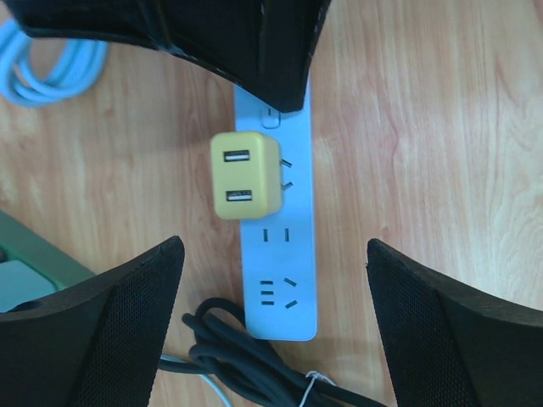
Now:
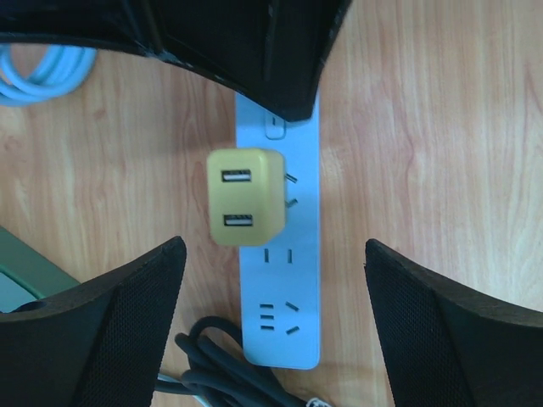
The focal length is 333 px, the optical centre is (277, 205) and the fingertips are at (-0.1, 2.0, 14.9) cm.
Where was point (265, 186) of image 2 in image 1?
[262, 165]
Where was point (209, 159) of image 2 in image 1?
[212, 142]
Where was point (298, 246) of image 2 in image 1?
[294, 225]
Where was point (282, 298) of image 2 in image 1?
[281, 275]
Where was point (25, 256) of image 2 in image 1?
[40, 247]
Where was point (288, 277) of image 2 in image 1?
[286, 254]
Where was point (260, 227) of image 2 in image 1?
[258, 202]
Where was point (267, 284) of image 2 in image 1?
[267, 261]
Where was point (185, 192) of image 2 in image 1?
[189, 182]
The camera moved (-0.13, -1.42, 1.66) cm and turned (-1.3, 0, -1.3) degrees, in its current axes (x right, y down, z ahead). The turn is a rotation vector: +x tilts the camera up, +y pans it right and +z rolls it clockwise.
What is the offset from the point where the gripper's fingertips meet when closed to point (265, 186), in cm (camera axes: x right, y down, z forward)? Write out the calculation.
In image 1: (262, 165)
Lens distortion: small
With the camera's turn undone = (262, 165) rotated by (1.3, 0, 1.3) degrees = (263, 157)
Shift in y = 157 - 186 = -29 px
Pixels from centre = 157 - 205 = -48 px
Depth = (focal length * move down - pixels from centre * move ahead) / shift = (333 * (-1.42) - (-48) * 1.66) / (-29) = (-472.86 - (-79.68)) / (-29) = -393.18 / (-29) = 13.6 cm
Right of the camera = (x - centre x) * depth / focal length = (265 - 277) * 13.6 / 333 = -0.5 cm
Down from the camera = (y - centre y) * depth / focal length = (186 - 205) * 13.6 / 333 = -0.8 cm
From the fingertips = (right, down, depth) - fingertips = (-0.5, -0.8, 13.6) - (-0.1, 2.0, 14.9) = (-0.4, -2.8, -1.3) cm
Is that point where the fingertips would close? no
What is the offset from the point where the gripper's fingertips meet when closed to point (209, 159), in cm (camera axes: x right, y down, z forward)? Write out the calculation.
In image 1: (212, 142)
Lens distortion: small
With the camera's turn undone = (212, 142) rotated by (1.3, 0, 1.3) degrees = (213, 133)
Shift in y = 133 - 159 = -26 px
Pixels from centre = 133 - 205 = -72 px
Depth = (focal length * move down - pixels from centre * move ahead) / shift = (333 * (-1.42) - (-72) * 1.66) / (-26) = (-472.86 - (-119.52)) / (-26) = -353.34 / (-26) = 13.6 cm
Right of the camera = (x - centre x) * depth / focal length = (209 - 277) * 13.6 / 333 = -2.8 cm
Down from the camera = (y - centre y) * depth / focal length = (159 - 205) * 13.6 / 333 = -1.9 cm
From the fingertips = (right, down, depth) - fingertips = (-2.8, -1.9, 13.6) - (-0.1, 2.0, 14.9) = (-2.7, -3.9, -1.3) cm
Is that point where the fingertips would close? no
